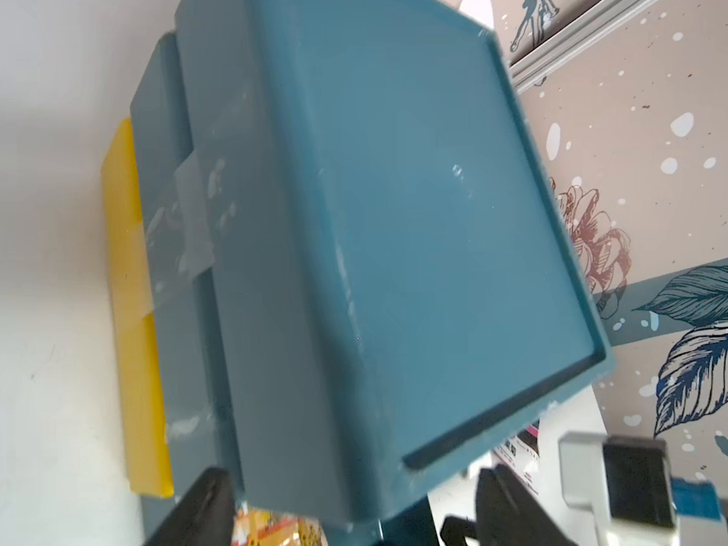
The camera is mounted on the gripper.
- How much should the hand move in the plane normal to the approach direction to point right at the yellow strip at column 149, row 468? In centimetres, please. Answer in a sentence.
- To line the gripper up with the yellow strip at column 149, row 468 in its own frame, it should move 11.0 centimetres to the left and 11.6 centimetres down.
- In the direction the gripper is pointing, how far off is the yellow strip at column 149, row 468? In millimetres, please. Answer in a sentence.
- For the fingertips to be even with the yellow strip at column 149, row 468, the arm must advance 89 millimetres.
